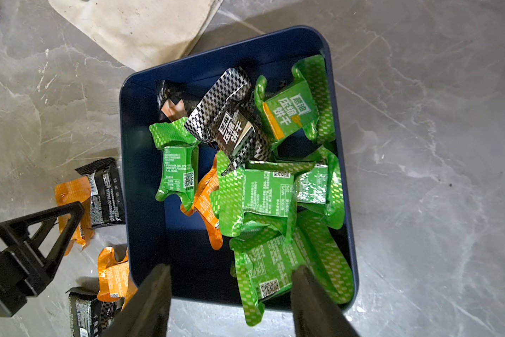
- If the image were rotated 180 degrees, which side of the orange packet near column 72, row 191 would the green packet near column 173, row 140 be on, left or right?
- Left
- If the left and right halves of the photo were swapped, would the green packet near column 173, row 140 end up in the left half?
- No
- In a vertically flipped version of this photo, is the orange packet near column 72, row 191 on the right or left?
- Left
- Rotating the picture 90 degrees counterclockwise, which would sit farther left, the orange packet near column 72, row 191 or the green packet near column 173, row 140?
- The green packet
